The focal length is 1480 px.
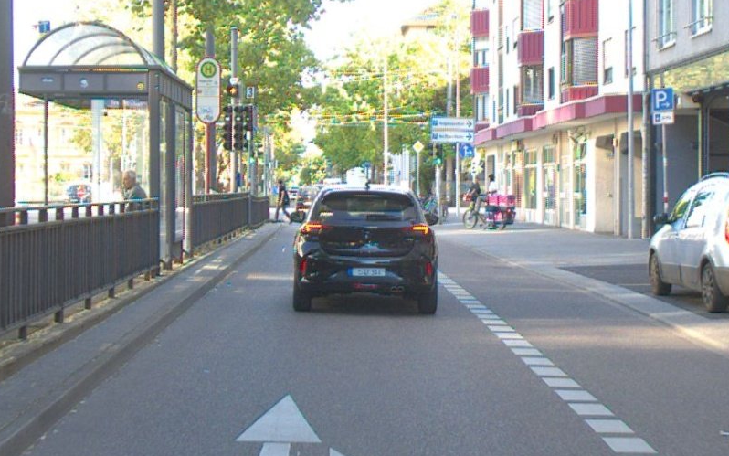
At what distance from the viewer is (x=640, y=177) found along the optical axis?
155ft

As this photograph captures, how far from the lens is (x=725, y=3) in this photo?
32.3 meters

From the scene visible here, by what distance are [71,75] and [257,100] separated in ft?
112

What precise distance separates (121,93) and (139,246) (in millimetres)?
3944

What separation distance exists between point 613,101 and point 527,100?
56.9 ft

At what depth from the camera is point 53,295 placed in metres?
12.2

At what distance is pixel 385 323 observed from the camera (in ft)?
50.7

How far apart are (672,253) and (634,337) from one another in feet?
17.4

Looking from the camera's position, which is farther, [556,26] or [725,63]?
[556,26]

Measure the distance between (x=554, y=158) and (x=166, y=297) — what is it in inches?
1525

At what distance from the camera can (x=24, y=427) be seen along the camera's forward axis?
8312 millimetres

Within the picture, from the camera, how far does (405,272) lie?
1653 centimetres

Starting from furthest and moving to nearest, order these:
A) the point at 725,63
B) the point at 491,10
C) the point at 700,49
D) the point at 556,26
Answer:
the point at 491,10
the point at 556,26
the point at 700,49
the point at 725,63

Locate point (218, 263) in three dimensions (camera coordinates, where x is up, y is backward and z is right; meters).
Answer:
(-0.51, -22.43, -2.21)

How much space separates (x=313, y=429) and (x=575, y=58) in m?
39.2

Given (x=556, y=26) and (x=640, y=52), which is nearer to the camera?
(x=640, y=52)

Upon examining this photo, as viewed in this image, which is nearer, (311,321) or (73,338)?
(73,338)

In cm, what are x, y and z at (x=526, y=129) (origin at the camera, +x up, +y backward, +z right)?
(373, -5859, 647)

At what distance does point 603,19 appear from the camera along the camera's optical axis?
45.7m

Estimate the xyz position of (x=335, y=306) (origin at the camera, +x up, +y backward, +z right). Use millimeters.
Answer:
(-875, -17300, -338)

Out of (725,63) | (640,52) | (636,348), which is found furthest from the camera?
(640,52)

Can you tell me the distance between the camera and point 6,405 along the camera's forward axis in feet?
28.9

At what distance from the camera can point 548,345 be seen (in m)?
13.7
